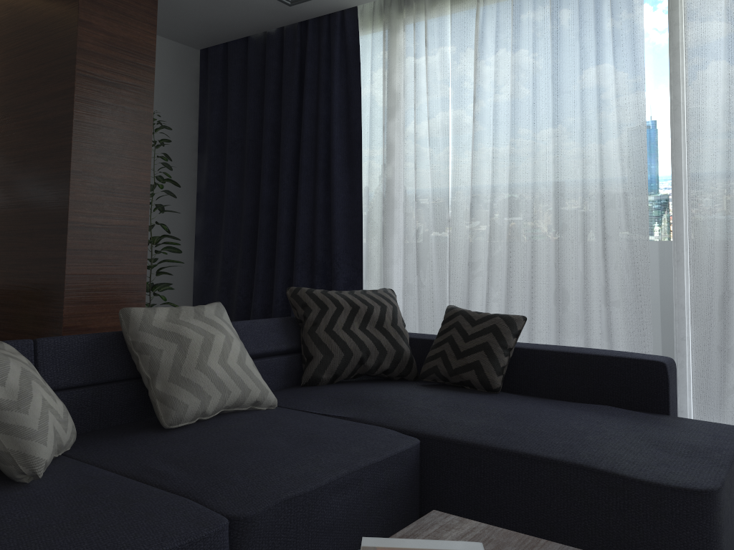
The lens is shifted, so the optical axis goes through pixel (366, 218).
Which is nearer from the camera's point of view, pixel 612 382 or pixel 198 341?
pixel 198 341

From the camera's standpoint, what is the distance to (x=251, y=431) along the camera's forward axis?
1990mm

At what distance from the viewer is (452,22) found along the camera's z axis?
3.86 m

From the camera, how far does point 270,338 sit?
2820mm

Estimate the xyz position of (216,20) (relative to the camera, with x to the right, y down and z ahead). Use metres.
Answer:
(-1.06, -1.39, 4.44)

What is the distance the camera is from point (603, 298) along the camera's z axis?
127 inches

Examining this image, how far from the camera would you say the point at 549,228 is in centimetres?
346

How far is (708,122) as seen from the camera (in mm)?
2978

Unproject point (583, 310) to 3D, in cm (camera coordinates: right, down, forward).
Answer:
(112, 48, 328)

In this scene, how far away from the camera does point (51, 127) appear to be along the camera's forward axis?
126 inches

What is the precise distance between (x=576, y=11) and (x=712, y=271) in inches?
60.6

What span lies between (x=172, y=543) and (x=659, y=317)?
2668mm

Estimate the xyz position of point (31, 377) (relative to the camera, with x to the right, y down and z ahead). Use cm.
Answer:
(-89, 42, 167)

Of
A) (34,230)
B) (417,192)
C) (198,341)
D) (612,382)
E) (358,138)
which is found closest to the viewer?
(198,341)

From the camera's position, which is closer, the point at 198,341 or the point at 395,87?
the point at 198,341

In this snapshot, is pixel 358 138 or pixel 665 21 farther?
pixel 358 138

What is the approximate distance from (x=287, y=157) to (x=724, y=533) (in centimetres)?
337

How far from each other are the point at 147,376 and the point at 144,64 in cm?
198

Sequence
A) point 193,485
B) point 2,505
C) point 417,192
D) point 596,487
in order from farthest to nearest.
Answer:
point 417,192 → point 596,487 → point 193,485 → point 2,505

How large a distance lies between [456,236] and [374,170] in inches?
29.3

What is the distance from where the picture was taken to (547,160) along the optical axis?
3.50m

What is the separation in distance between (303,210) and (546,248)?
1666mm

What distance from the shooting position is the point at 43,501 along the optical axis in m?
1.42
